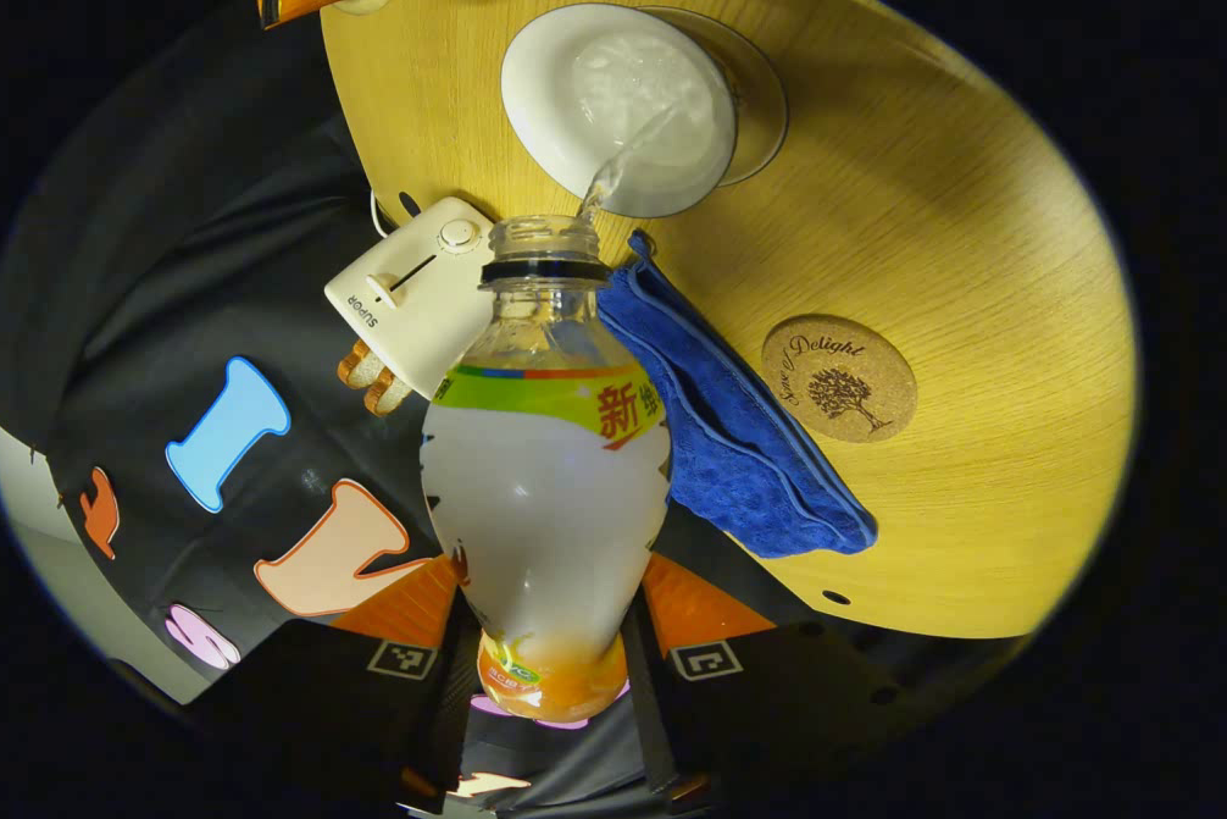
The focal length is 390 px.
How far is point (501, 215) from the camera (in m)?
0.344
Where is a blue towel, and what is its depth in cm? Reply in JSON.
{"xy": [758, 482], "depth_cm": 30.9}
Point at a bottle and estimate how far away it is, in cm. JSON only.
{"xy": [547, 427], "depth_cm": 8.4}
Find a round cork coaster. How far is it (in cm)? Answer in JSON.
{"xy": [833, 370], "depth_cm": 18.6}
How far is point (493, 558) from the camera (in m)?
0.088
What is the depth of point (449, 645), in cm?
8.0
